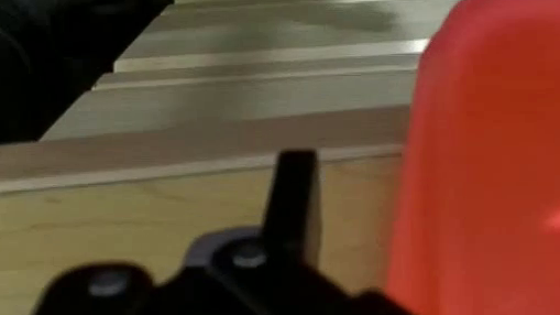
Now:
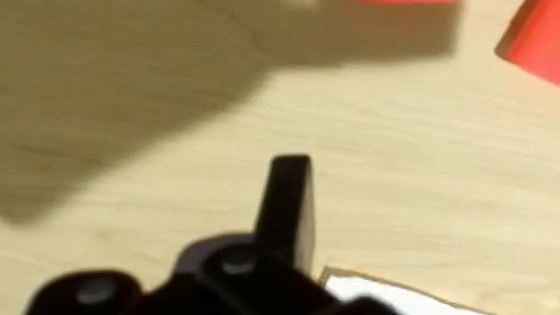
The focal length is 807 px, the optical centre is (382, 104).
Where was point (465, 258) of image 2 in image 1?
out of view
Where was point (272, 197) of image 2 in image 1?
on the gripper
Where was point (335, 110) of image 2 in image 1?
out of view
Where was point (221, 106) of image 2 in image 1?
out of view
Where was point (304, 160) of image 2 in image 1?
moved
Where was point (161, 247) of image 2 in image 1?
out of view
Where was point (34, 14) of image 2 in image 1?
out of view
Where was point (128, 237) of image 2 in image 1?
out of view
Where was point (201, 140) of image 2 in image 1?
out of view
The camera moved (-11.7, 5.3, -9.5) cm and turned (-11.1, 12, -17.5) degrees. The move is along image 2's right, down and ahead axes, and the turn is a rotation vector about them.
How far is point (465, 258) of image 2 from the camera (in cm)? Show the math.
In image 1: out of view, so can't triangulate
Depth: about 38.9 cm
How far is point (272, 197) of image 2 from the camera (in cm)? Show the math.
In image 1: it moves with the camera, so can't triangulate
Depth: about 13.6 cm
